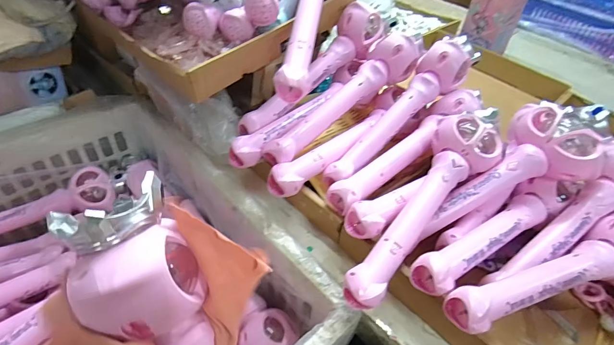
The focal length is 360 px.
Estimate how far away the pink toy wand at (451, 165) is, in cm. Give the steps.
Edges: (497, 110), (343, 293)
Physical size: about 33.0 cm
Size in the image = sqrt((497 - 343)^2 + (293 - 110)^2) = 239 px
Distance = focal length * physical size / size in the image = 360 * 33.0 / 239 = 49.7 cm
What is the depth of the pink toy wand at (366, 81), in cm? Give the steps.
Edges: (279, 163), (414, 38)
Physical size: about 31.1 cm
Size in the image = sqrt((414 - 279)^2 + (163 - 38)^2) = 184 px
Distance = focal length * physical size / size in the image = 360 * 31.1 / 184 = 60.8 cm
